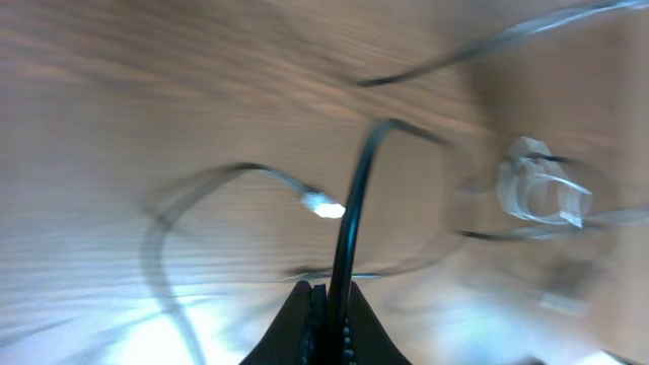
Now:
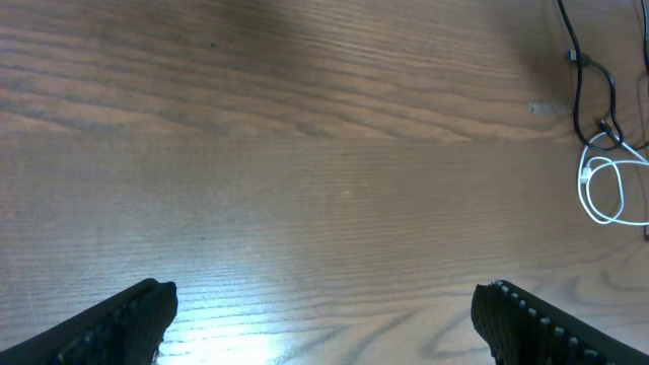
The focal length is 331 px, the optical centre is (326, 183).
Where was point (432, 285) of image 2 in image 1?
[395, 251]
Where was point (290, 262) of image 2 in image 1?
[278, 221]
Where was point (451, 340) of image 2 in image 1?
[408, 299]
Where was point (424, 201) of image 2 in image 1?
[392, 178]
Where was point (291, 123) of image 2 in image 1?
[286, 99]
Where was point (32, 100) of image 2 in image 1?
[56, 51]
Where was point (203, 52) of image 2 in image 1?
[214, 26]
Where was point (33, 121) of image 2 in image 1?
[55, 70]
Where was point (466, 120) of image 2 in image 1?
[430, 113]
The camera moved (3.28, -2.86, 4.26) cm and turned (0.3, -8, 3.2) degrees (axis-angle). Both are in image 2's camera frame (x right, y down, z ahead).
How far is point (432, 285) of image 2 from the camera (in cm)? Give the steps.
Match in image 1: (395, 251)
Lens distortion: small
With the camera's turn undone = (395, 251) rotated by (-0.3, 8, -3.2) degrees = (449, 250)
Parallax in y = 250 - 285 = -35 px
Pixels from centre = 250 - 183 = 67 px
Depth = (focal length * move down - pixels from centre * move ahead) / parallax = (331 * (-2.86) - 67 * 4.26) / (-35) = (-946.66 - 285.42) / (-35) = -1232.08 / (-35) = 35.2 cm
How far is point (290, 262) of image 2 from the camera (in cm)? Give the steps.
Match in image 1: (278, 221)
Lens distortion: small
With the camera's turn undone = (278, 221) rotated by (-0.3, 8, -3.2) degrees = (327, 224)
Parallax in y = 224 - 262 = -38 px
Pixels from centre = 224 - 183 = 41 px
Depth = (focal length * move down - pixels from centre * move ahead) / parallax = (331 * (-2.86) - 41 * 4.26) / (-38) = (-946.66 - 174.66) / (-38) = -1121.32 / (-38) = 29.5 cm
